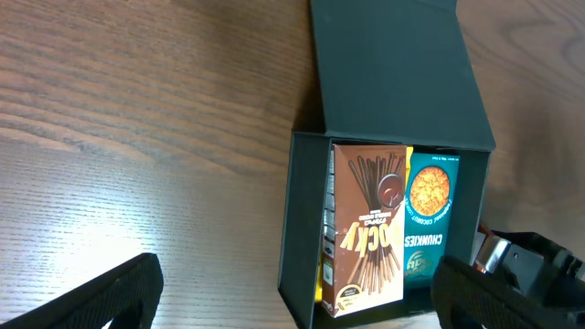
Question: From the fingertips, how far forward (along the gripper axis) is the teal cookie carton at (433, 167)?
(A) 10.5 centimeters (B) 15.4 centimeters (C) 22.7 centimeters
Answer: (C) 22.7 centimeters

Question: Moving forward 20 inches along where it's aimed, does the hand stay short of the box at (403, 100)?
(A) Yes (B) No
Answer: (B) No

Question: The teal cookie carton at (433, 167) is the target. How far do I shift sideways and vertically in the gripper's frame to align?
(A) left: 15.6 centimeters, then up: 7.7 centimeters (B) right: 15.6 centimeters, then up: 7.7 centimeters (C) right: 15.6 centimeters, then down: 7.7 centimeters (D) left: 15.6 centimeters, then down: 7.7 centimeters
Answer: (C) right: 15.6 centimeters, then down: 7.7 centimeters

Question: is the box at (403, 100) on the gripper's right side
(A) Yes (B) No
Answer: (A) Yes

